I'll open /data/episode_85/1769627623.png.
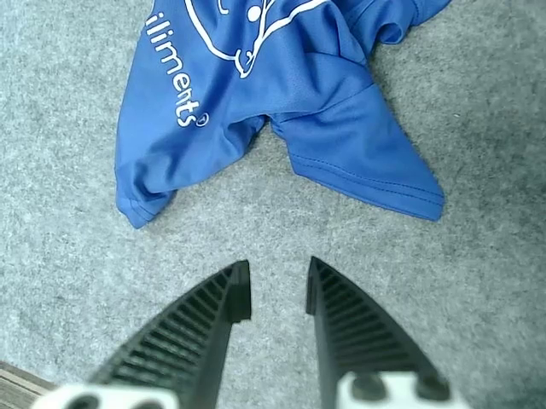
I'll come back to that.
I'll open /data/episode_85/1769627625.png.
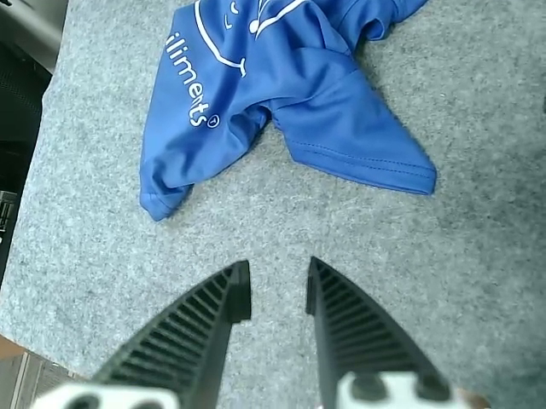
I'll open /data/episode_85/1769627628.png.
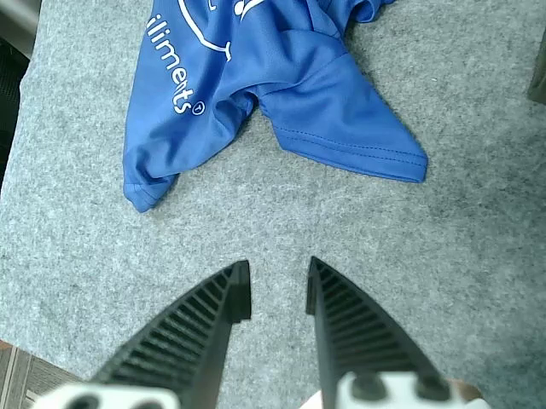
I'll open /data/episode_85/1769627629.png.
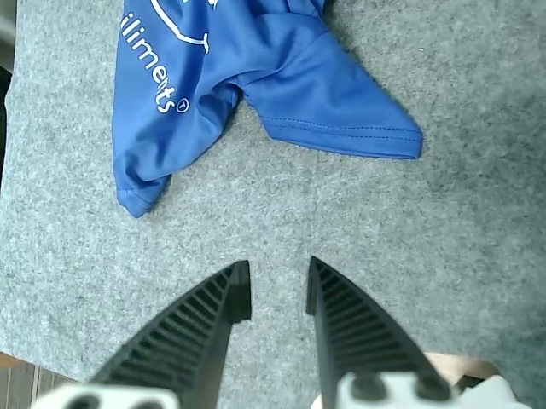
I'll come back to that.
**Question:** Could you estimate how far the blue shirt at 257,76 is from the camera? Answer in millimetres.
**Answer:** 255 mm

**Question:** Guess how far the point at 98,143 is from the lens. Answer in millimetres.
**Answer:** 368 mm

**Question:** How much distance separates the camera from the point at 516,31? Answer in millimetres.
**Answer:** 230 mm

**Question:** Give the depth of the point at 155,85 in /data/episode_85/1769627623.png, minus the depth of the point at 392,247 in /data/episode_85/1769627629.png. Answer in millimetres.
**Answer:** 44 mm

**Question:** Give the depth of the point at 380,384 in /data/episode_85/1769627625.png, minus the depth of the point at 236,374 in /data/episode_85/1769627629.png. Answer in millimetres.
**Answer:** -220 mm

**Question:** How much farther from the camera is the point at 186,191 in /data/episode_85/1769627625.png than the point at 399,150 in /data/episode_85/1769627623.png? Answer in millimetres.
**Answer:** 85 mm

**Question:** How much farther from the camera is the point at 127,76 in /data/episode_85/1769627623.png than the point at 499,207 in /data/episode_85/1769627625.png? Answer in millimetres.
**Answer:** 84 mm

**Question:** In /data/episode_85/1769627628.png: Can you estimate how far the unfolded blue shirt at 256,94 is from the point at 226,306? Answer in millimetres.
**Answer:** 196 mm

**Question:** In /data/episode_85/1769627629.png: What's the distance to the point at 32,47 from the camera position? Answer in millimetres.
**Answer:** 418 mm

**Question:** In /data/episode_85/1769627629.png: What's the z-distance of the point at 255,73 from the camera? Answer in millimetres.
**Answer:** 253 mm

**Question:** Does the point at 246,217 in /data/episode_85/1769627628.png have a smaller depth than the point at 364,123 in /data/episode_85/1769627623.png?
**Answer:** no

